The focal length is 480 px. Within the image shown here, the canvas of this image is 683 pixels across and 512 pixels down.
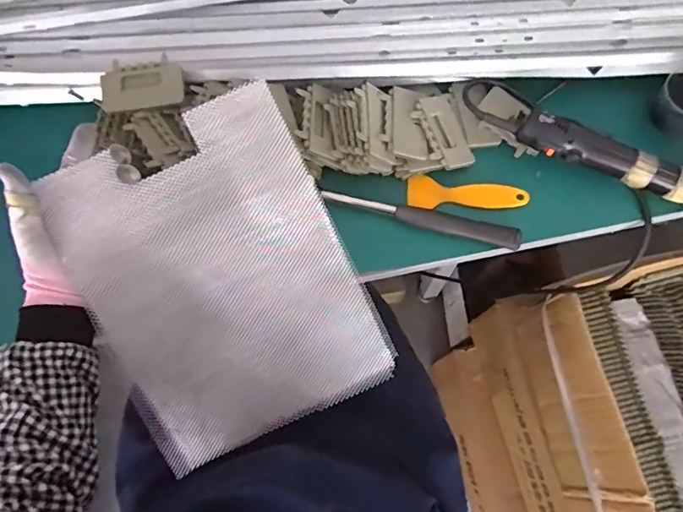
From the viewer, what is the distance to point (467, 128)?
554 mm

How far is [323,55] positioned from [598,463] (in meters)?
0.585

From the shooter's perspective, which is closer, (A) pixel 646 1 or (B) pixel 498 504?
(A) pixel 646 1

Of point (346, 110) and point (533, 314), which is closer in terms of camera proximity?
point (346, 110)

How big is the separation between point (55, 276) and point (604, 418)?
630 mm

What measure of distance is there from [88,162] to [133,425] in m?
0.311

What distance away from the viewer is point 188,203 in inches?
18.85

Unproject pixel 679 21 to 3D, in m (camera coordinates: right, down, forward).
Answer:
(0.365, -0.253, 0.517)

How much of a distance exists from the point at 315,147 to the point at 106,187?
212 millimetres

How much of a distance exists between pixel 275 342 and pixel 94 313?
0.181 m

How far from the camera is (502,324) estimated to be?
78.1 centimetres

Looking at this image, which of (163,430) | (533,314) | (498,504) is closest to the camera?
(163,430)

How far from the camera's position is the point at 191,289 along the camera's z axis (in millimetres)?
492

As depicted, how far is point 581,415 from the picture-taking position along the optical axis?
23.88 inches

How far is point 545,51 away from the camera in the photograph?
525mm

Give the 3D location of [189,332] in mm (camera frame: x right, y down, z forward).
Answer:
(-158, 80, 498)

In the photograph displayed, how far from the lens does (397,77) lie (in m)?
0.538

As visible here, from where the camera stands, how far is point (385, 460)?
0.482 meters

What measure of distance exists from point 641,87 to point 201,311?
1.827 ft

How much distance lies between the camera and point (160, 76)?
51.2cm

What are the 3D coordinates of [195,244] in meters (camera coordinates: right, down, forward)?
(-0.148, -0.012, 0.486)

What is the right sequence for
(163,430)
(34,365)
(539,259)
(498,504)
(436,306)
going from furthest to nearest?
(436,306) → (539,259) → (498,504) → (163,430) → (34,365)

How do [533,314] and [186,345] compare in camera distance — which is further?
[533,314]
